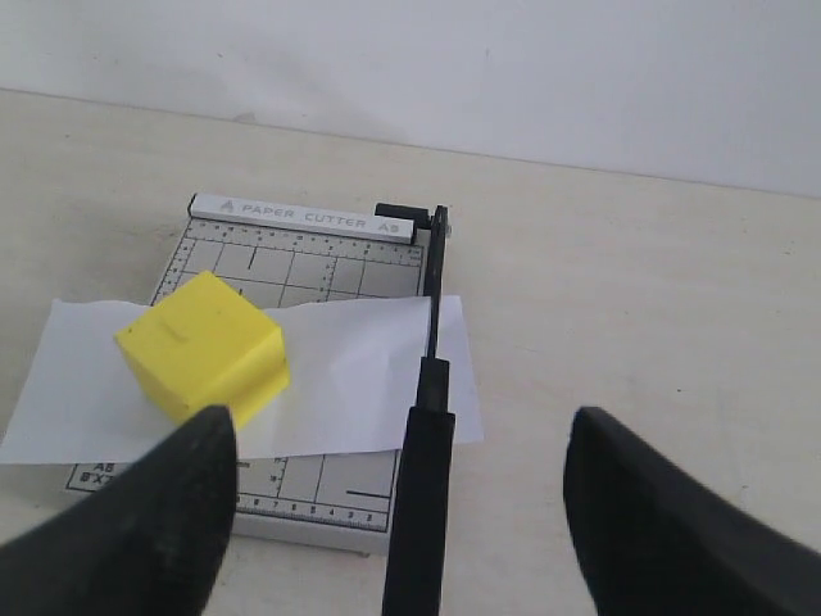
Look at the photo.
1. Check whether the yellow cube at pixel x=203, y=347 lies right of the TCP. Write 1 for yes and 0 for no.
0
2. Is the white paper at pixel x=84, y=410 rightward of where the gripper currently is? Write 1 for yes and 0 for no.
0
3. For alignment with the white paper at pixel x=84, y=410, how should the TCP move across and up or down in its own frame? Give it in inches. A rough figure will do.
7 inches left, 5 inches down
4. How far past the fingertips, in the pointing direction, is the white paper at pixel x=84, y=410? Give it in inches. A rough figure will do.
Approximately 9 inches
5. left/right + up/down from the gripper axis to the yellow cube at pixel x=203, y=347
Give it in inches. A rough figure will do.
4 inches left, 3 inches down
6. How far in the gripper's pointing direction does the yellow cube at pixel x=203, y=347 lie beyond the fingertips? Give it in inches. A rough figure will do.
Approximately 8 inches
